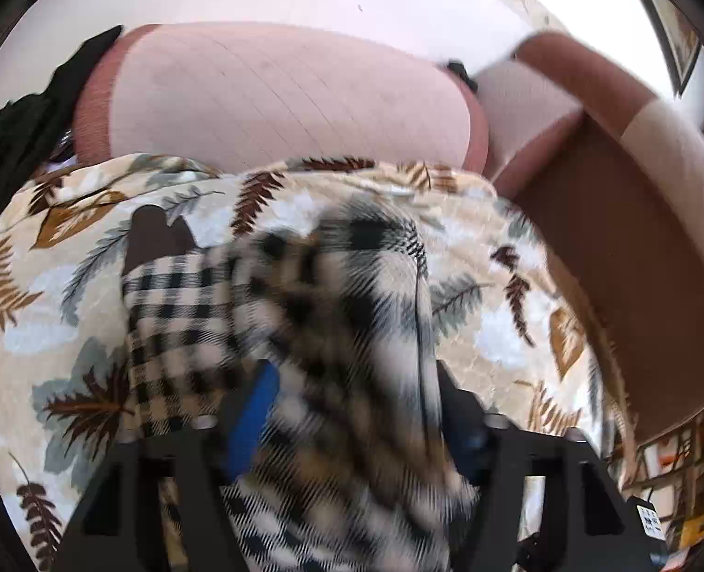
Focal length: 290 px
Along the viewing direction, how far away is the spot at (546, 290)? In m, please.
0.44 m
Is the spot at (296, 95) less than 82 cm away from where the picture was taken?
Yep
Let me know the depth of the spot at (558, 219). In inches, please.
22 in
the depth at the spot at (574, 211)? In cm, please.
51 cm
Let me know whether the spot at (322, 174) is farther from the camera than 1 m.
Nope
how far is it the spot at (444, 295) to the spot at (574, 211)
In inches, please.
19 in
